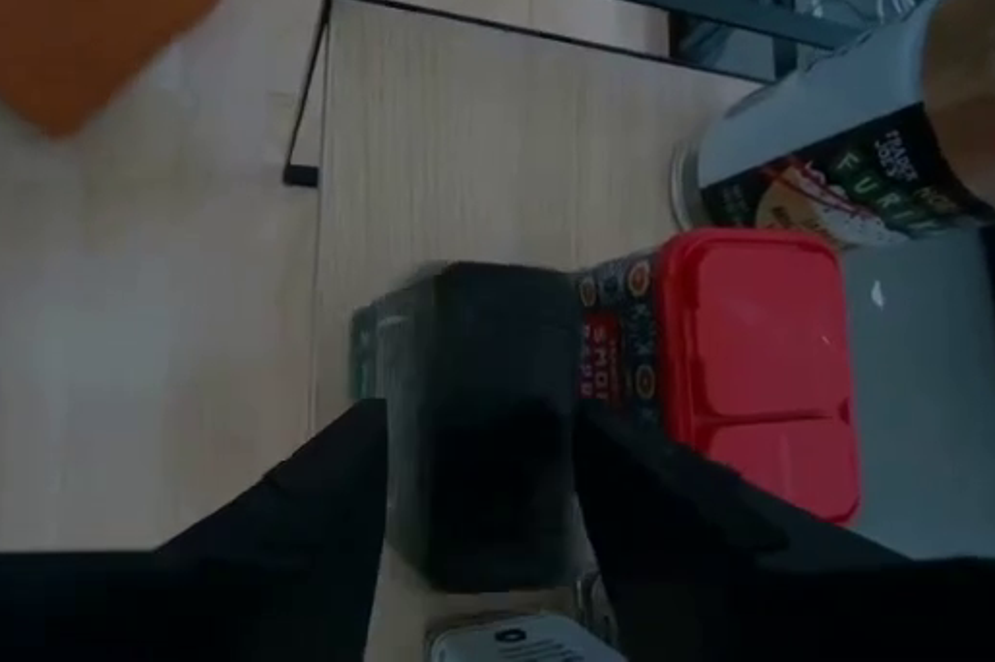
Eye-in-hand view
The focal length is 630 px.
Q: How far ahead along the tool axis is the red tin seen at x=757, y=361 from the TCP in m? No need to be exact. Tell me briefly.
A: 0.03 m ahead.
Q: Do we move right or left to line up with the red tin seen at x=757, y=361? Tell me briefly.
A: The red tin seen at x=757, y=361? right.
